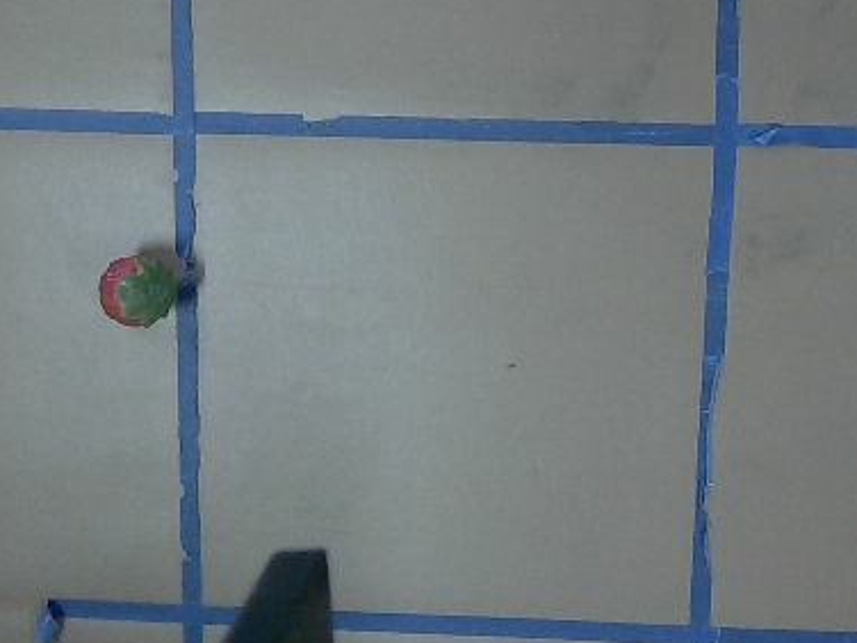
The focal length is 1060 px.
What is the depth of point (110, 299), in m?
0.46
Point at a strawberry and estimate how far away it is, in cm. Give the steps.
Position in the image: (140, 286)
Edges: (137, 256), (137, 324)
Apparent span = 324 - 256 = 68 px
Actual span ≈ 3.0 cm
Depth = focal length · actual span / apparent span = 1060 · 3.0 / 68 = 46.8 cm
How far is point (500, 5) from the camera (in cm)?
46.5
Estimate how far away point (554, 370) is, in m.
0.48
